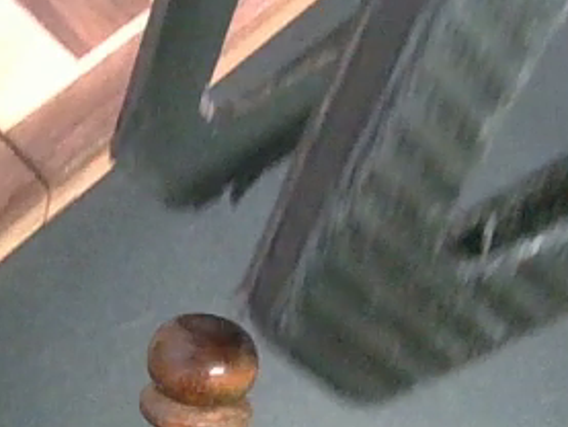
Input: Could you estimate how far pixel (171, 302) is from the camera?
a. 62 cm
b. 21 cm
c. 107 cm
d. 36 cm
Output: b. 21 cm
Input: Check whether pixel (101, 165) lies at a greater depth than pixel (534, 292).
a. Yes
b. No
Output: a. Yes
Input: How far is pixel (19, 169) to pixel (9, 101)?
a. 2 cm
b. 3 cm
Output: a. 2 cm
